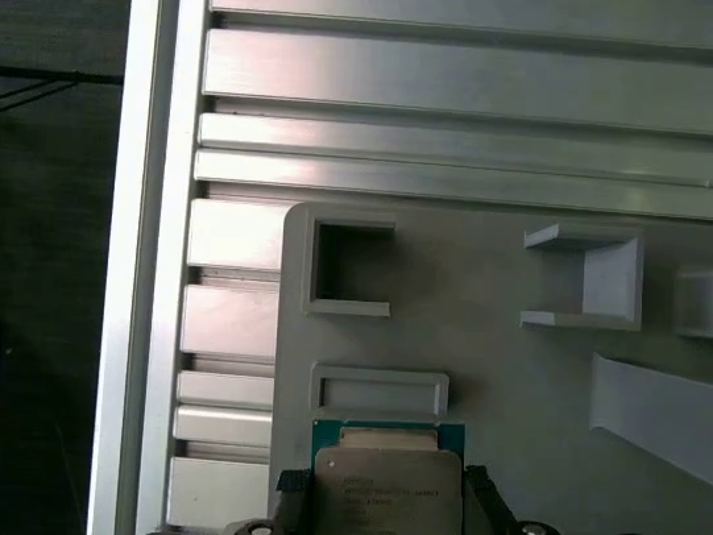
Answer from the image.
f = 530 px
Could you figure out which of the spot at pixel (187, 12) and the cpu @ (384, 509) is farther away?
The spot at pixel (187, 12).
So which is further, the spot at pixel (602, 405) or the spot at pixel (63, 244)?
The spot at pixel (63, 244).
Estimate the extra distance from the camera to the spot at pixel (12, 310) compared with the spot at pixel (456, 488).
0.938 metres.
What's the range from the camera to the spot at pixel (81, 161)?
1.108 metres.
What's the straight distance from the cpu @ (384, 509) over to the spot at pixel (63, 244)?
1.144 metres.
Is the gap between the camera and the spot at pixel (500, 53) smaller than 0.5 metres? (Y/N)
Y.
